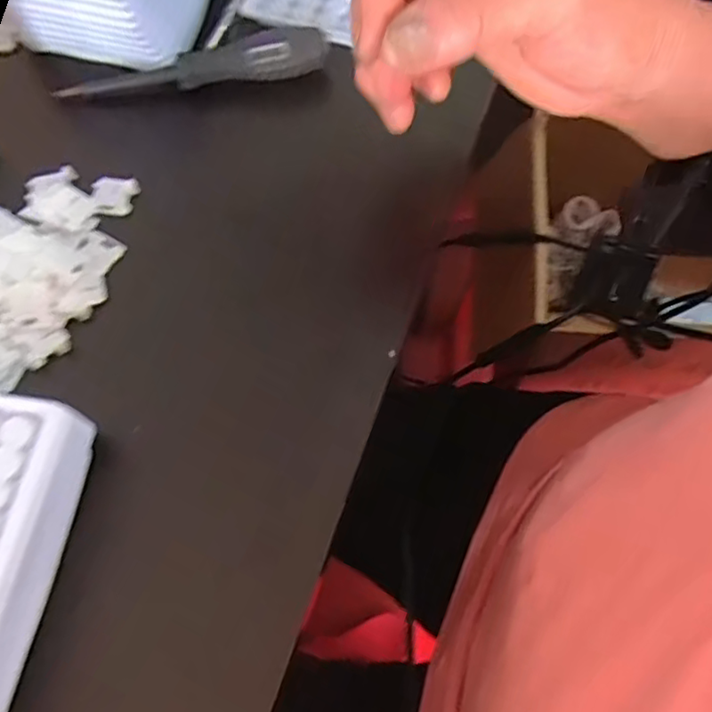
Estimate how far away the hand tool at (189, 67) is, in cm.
32.4
